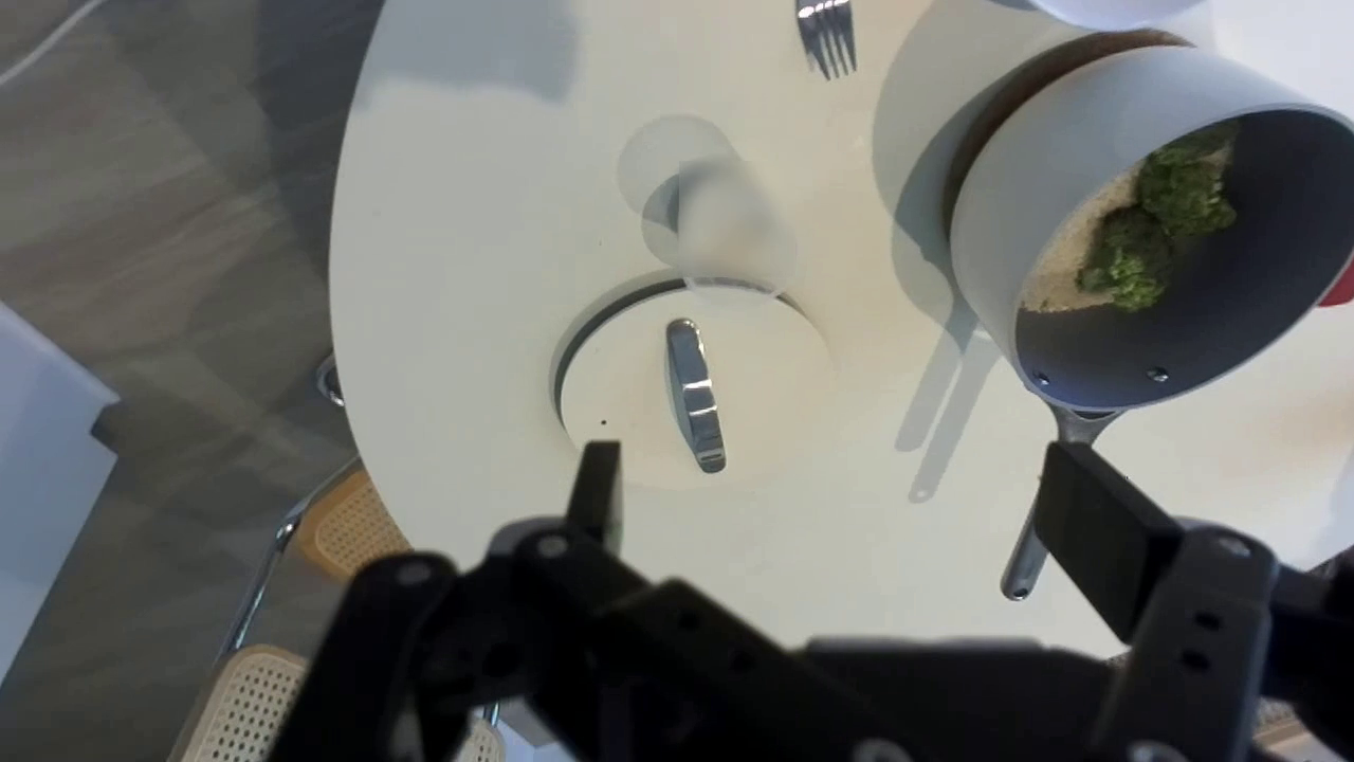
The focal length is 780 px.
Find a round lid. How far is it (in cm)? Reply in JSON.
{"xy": [698, 379], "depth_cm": 53.8}
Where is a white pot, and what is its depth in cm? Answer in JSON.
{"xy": [1149, 93], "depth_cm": 38.4}
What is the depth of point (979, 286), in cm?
46.5
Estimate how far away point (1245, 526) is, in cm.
87.7
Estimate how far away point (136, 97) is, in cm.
130.2
